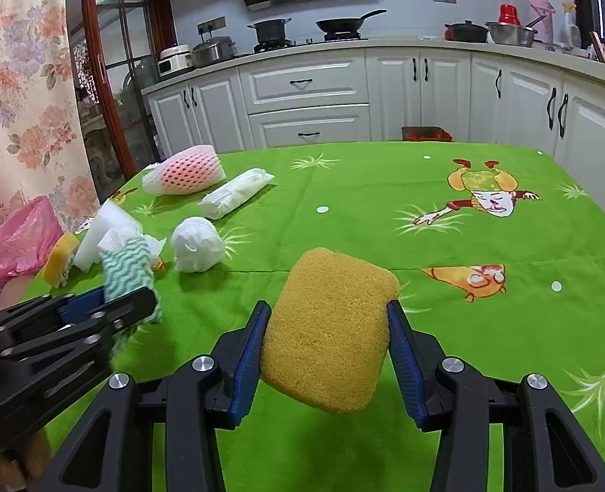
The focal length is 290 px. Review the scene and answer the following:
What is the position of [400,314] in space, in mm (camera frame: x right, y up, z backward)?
(36, -26, -104)

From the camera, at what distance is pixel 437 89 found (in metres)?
1.300

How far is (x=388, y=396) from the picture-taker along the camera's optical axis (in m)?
0.147

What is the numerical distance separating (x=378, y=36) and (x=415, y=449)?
217.5 cm

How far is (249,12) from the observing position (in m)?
1.635

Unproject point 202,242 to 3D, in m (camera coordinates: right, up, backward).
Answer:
(-0.083, 0.003, -0.233)

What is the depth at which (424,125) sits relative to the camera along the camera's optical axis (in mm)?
1459

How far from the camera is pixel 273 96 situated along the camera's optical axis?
5.087ft

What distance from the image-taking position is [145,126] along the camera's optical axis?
6.287 ft

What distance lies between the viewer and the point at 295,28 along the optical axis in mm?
1666

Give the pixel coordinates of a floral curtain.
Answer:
[8, 80]

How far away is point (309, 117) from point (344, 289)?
5.448ft

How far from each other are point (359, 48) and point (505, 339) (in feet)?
5.197

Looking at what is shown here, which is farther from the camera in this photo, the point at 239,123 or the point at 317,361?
the point at 239,123

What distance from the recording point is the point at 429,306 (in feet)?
0.622

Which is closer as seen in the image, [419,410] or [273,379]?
[419,410]

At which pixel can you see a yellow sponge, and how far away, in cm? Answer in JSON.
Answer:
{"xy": [326, 327], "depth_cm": 10.7}

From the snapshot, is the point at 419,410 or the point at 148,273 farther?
the point at 148,273

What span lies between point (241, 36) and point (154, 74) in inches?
31.40
